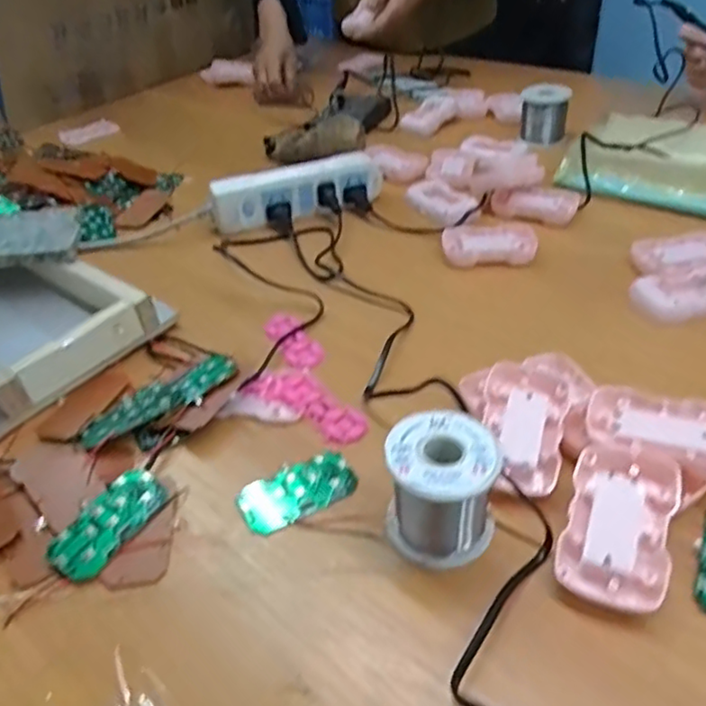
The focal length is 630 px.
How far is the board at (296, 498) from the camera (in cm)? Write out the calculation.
Opposite edges: (242, 517), (351, 467)
True size ≈ 7.6 cm
Size in the image = √((351 − 242)² + (517 − 467)²) = 120 px
Distance = focal length × true size / size in the image = 630 × 7.6 / 120 = 39.9 cm
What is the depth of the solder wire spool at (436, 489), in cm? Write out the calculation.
Opposite edges: (443, 409), (443, 569)
True size ≈ 9.1 cm
Size in the image = 569 − 409 = 160 px
Distance = focal length × true size / size in the image = 630 × 9.1 / 160 = 35.8 cm
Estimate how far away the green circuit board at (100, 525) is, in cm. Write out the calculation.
Opposite edges: (154, 475), (59, 574)
True size ≈ 8.3 cm
Size in the image = √((154 − 59)² + (574 − 475)²) = 137 px
Distance = focal length × true size / size in the image = 630 × 8.3 / 137 = 38.2 cm
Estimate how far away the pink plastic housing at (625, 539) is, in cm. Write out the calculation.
Opposite edges: (637, 447), (606, 607)
True size ≈ 9.1 cm
Size in the image = √((637 − 606)² + (607 − 447)²) = 163 px
Distance = focal length × true size / size in the image = 630 × 9.1 / 163 = 35.2 cm
